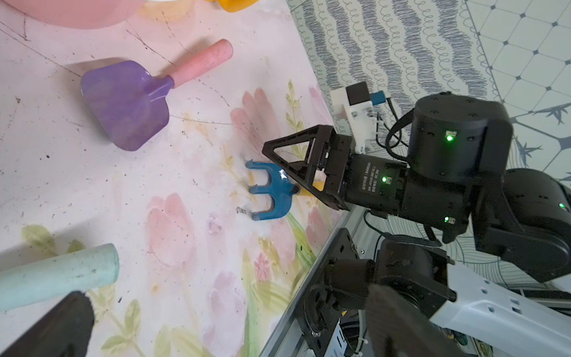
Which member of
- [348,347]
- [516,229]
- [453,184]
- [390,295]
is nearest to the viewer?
[390,295]

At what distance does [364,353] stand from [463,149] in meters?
0.37

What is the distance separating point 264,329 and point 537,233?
0.27m

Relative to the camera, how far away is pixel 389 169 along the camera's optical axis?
13.46 inches

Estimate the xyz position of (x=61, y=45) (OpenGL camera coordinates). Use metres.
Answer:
(-0.192, 0.106, -0.209)

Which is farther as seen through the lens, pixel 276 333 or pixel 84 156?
pixel 276 333

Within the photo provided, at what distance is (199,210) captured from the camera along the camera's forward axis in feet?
1.01

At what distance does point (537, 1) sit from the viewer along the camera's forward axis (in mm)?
501

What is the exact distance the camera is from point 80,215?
20.9 centimetres

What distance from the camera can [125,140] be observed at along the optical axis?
229mm

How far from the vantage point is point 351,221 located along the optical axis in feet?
1.96

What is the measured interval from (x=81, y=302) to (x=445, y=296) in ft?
1.13

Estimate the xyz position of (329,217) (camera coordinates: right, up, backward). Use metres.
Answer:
(0.070, -0.060, -0.540)

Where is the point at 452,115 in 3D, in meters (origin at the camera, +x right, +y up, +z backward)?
(0.141, 0.053, -0.281)

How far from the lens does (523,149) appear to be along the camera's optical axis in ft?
1.95

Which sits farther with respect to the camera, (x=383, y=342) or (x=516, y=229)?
(x=516, y=229)

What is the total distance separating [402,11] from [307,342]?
1.818ft

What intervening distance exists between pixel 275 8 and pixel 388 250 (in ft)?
1.41

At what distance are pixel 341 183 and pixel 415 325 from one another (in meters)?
0.25

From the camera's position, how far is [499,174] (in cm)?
29.4

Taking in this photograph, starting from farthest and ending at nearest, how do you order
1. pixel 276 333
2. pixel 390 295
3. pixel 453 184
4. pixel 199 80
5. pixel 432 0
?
pixel 432 0, pixel 276 333, pixel 199 80, pixel 453 184, pixel 390 295

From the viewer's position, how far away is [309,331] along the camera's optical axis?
410mm

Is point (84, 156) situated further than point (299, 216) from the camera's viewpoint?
No
